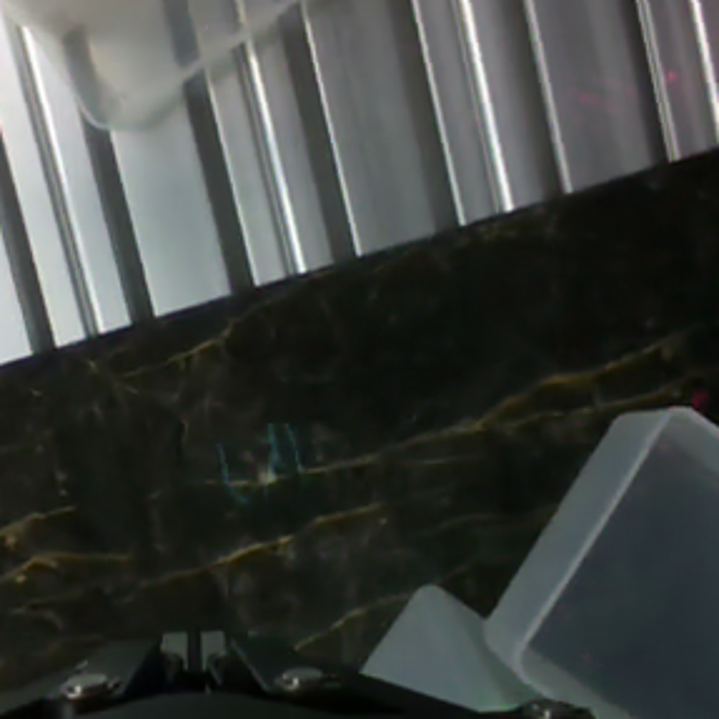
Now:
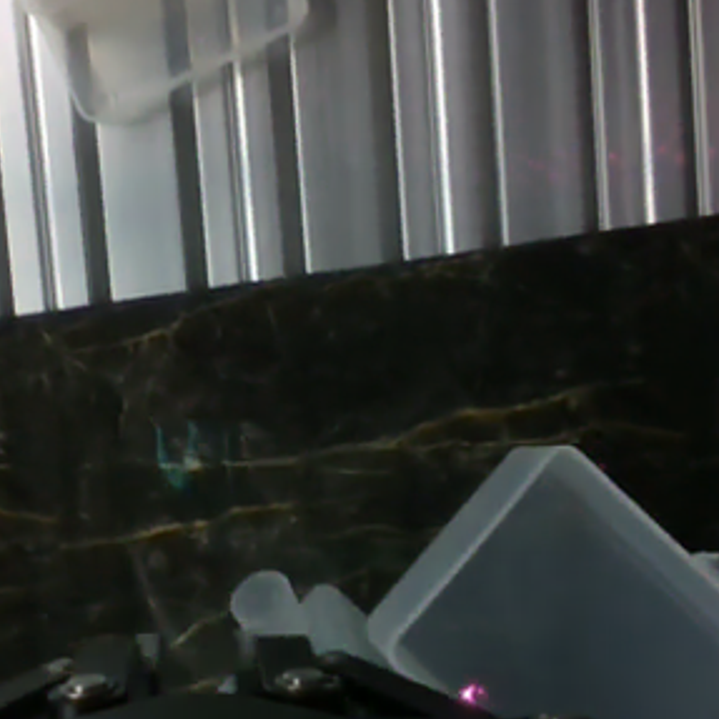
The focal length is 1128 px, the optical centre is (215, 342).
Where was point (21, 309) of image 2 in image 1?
[61, 340]
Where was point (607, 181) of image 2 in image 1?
[669, 106]
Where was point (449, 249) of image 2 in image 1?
[508, 206]
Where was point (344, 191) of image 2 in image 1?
[384, 162]
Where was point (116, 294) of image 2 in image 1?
[158, 309]
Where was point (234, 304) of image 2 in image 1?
[283, 300]
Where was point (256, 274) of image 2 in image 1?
[303, 265]
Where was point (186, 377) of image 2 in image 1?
[245, 385]
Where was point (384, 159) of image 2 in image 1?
[422, 120]
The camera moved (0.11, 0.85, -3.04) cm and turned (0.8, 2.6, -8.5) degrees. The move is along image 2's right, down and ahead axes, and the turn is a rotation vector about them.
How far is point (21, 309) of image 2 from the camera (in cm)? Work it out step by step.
Match in image 1: (61, 340)
Lens distortion: small
With the camera's turn undone = (61, 340) rotated by (-0.8, -2.6, 8.5) degrees = (10, 329)
Disparity in y = 329 − 309 = 20 px
Pixels from centre = 329 − 342 = -13 px
Depth = (focal length × move down − pixels from centre × move ahead) / disparity = (1128 × 0.85 − (-13) × (-3.04)) / 20 = (958.8 − 39.52) / 20 = 919.28 / 20 = 46.0 cm
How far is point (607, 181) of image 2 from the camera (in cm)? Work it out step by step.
Match in image 1: (669, 106)
Lens distortion: small
With the camera's turn undone = (669, 106) rotated by (-0.8, -2.6, 8.5) degrees = (638, 191)
Disparity in x = 638 − 607 = 31 px
Pixels from centre = 638 − 215 = 423 px
Depth = (focal length × move right − pixels from centre × move ahead) / disparity = (1128 × 0.11 − 423 × (-3.04)) / 31 = (124.08 − (-1285.92)) / 31 = 1410 / 31 = 45.5 cm
